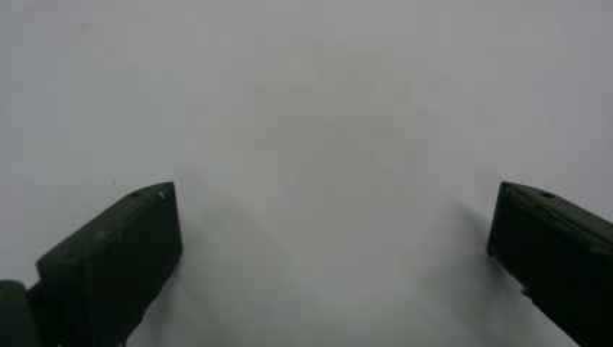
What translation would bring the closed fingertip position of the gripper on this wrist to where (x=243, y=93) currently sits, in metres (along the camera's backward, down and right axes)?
(-0.007, -0.037, -0.033)

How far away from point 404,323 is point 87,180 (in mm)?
110

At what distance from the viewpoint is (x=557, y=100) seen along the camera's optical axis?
0.12 meters

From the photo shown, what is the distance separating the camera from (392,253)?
3.74 inches

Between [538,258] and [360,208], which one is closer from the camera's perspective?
[538,258]

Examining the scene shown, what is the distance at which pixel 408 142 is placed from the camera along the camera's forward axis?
11.0 centimetres

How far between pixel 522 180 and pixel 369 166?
0.168 feet

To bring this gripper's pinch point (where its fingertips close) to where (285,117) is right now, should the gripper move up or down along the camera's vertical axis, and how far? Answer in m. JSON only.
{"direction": "up", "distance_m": 0.027}

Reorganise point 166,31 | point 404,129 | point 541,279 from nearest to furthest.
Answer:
point 541,279, point 404,129, point 166,31

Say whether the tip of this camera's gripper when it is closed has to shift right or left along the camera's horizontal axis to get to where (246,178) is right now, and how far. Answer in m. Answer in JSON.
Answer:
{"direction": "left", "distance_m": 0.029}

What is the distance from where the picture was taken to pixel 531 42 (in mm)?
129

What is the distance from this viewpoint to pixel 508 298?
8.9cm

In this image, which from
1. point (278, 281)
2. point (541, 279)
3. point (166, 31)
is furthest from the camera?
point (166, 31)

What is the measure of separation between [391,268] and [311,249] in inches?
0.95

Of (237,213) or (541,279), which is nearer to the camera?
(541,279)

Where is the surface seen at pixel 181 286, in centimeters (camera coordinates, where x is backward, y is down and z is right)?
(-9.1, 3.3, -3.6)

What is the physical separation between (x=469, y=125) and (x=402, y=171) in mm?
32

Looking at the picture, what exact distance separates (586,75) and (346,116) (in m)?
0.10

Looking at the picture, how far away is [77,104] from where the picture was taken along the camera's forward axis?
119mm

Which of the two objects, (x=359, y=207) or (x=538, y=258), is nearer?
(x=538, y=258)

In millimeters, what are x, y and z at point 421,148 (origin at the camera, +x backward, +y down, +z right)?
(-109, -9, 40)

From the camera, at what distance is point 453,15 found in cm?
13.6

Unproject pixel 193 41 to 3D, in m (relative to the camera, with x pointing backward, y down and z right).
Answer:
(-0.131, -0.055, -0.047)

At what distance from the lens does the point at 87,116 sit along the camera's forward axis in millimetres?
116

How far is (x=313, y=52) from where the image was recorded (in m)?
0.13

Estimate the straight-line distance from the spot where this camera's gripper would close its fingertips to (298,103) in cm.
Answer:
3.5

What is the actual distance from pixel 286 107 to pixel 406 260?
0.07 metres
